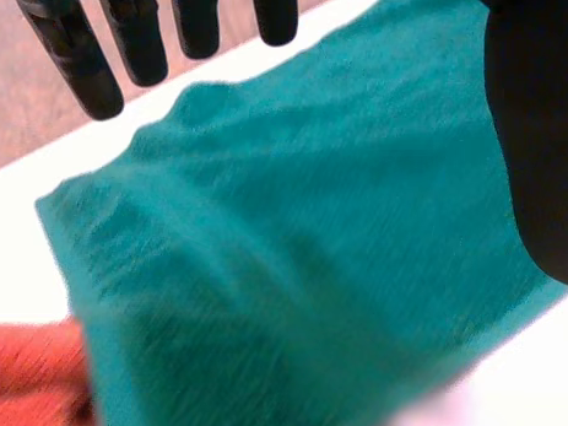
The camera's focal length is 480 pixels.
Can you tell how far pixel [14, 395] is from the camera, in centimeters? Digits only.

16.7

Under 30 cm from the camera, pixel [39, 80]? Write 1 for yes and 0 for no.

0

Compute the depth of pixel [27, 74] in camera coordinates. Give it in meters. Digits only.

0.624

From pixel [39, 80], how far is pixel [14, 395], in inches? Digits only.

22.4

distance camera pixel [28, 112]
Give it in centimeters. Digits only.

64.1

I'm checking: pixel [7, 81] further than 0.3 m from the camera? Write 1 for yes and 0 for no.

1

